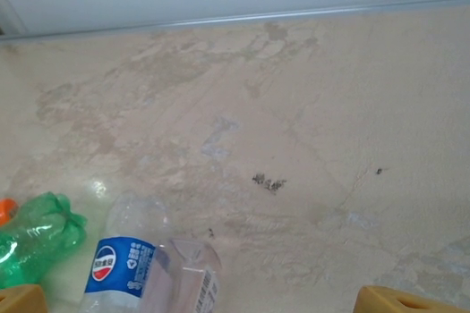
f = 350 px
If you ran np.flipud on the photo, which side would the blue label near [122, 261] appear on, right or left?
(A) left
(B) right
(A) left
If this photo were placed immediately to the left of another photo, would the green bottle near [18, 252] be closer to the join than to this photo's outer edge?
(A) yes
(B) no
(B) no
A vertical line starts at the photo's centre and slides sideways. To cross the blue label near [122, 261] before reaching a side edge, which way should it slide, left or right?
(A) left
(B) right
(A) left
